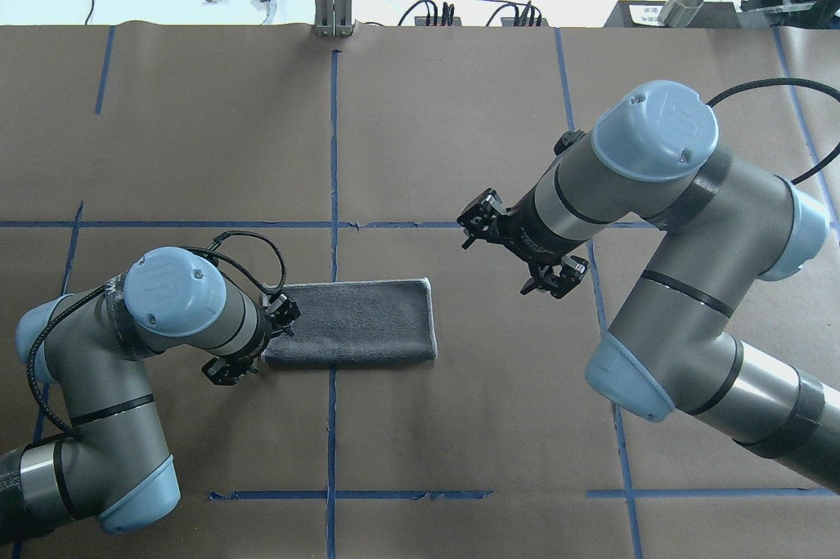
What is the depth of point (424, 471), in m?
0.77
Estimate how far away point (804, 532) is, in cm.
74.5
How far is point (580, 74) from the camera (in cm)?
100.3
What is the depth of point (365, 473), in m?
0.76
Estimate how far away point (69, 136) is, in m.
0.95
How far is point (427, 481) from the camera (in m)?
0.76
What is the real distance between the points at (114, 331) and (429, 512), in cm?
47.2
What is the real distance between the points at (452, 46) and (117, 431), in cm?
86.4
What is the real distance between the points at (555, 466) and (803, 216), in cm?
45.1
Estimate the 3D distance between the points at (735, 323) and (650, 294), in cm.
50.2
